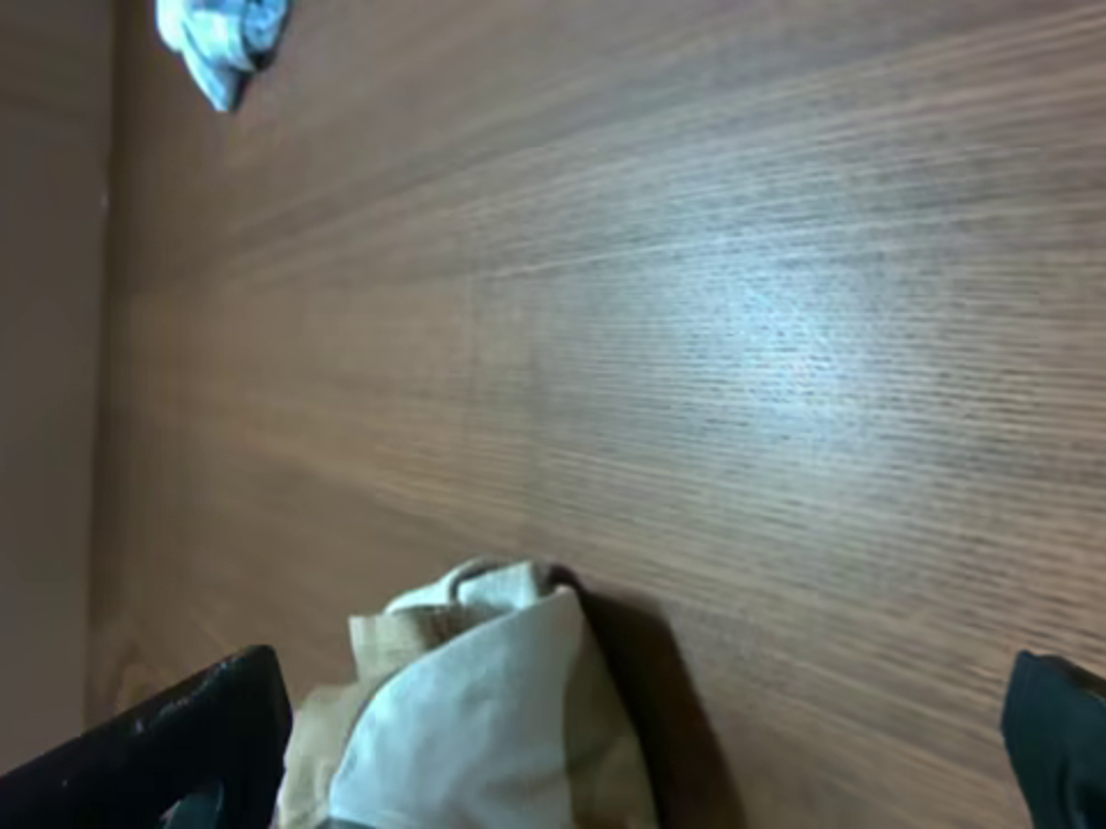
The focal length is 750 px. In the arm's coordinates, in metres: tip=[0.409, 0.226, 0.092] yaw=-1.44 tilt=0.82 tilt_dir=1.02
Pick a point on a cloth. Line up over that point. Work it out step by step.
Cloth: at (473, 738)
Where the gripper would land: (945, 581)
Gap right in the image ≈ -0.114 m
Gap up in the image ≈ -0.051 m
Image right, in the arm's axes = (cos(yaw), sin(yaw)) = (cos(-1.44), sin(-1.44)) = (0.130, -0.991)
Image up, in the arm's axes = (-sin(yaw), cos(yaw)) = (0.991, 0.130)
Move = gap right · image right + gap up · image up = -0.114 · (0.130, -0.991) + (-0.051) · (0.991, 0.130) = (-0.065, 0.106) m
Target = tip + move = (0.409, 0.226) + (-0.065, 0.106) = (0.344, 0.332) m
Length of the move = √((-0.065)² + 0.106²) = 0.124 m
Lined up to begin with (within 0.02 m)? 0.124 ≥ 0.02, so no
